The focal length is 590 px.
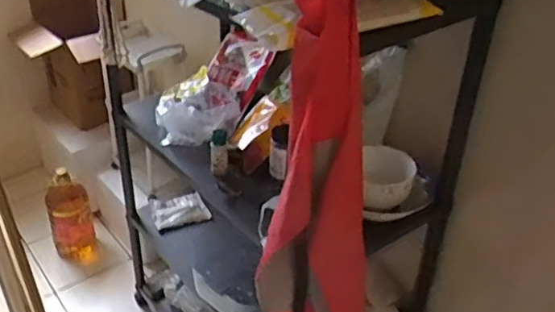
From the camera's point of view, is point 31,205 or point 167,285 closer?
point 167,285

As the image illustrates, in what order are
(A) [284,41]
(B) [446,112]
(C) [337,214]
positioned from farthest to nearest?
1. (B) [446,112]
2. (C) [337,214]
3. (A) [284,41]

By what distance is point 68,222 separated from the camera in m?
1.970

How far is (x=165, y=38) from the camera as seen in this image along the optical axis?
1949mm

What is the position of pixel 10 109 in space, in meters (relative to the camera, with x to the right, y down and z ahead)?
(-1.144, -0.201, 2.381)

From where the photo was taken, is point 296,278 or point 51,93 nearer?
point 296,278

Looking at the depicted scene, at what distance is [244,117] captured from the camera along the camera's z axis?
140.3 cm

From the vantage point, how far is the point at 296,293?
1.001 metres

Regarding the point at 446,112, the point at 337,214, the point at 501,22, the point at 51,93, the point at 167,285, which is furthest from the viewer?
the point at 51,93

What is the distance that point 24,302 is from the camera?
0.360 m

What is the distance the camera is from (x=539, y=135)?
1.176 metres

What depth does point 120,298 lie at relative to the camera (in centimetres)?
214.8

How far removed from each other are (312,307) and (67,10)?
1648 mm

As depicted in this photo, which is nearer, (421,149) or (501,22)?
(501,22)

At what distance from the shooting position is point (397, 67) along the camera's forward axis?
122.2 centimetres

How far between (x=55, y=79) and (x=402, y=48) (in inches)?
59.89

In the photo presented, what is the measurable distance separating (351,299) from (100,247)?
4.596 feet

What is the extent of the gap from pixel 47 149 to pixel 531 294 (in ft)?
6.145

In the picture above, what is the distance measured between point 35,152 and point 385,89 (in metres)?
1.743

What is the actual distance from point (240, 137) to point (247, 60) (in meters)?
0.264

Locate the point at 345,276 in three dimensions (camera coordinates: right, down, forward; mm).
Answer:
(105, 192, 958)

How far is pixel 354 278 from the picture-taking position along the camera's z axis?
96.8cm

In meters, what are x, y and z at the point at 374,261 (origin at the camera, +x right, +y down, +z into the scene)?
(0.226, 0.253, 1.458)
